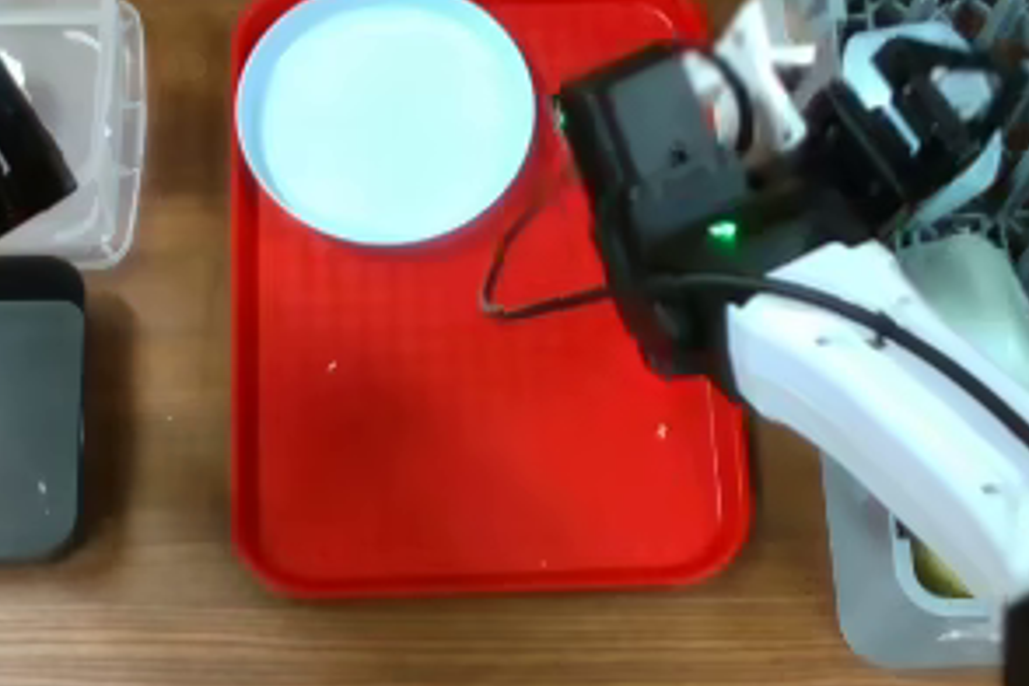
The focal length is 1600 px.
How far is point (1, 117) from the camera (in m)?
0.671
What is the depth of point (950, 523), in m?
0.521
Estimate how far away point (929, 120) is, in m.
0.690
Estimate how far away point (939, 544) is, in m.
0.539
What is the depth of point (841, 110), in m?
0.702
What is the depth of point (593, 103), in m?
0.670
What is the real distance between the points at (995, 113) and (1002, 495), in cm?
27.9
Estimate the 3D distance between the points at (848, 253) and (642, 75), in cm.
12.1
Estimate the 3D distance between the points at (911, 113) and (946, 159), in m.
0.025
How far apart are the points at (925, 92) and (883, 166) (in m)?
0.035
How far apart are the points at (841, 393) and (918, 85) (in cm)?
20.2
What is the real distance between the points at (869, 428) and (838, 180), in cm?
20.5
